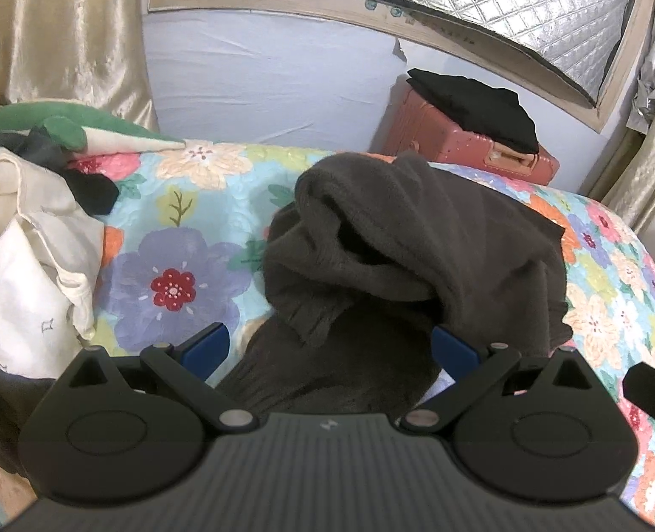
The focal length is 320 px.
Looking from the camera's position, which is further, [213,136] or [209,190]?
[213,136]

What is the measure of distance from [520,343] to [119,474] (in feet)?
1.139

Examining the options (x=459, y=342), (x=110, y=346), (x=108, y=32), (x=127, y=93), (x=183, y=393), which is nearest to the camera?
(x=183, y=393)

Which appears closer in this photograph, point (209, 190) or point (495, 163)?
point (209, 190)

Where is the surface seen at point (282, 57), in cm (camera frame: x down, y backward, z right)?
(-52.2, -66.4, -11.2)

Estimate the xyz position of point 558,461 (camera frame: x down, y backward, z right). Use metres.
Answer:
(0.038, -0.040, 0.045)

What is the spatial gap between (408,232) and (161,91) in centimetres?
79.3

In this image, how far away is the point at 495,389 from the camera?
0.240ft

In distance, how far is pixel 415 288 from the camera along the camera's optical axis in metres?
0.260

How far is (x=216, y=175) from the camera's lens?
0.421m

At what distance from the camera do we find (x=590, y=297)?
1.369 feet

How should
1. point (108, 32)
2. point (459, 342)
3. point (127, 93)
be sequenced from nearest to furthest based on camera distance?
point (459, 342)
point (108, 32)
point (127, 93)

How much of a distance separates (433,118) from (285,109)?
0.400m

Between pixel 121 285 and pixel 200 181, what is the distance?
0.614 ft

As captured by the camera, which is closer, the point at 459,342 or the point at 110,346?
the point at 459,342

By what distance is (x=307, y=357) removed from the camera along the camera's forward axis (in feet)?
0.899

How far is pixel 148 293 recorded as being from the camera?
29.5 centimetres

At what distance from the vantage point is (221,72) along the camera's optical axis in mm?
664

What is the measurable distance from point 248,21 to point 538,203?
30.85 inches

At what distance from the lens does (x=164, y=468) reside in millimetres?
43

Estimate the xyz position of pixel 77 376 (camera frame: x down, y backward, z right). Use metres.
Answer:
(0.033, -0.067, -0.073)

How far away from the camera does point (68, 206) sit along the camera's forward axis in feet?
0.848

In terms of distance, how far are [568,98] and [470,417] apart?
1.169 metres
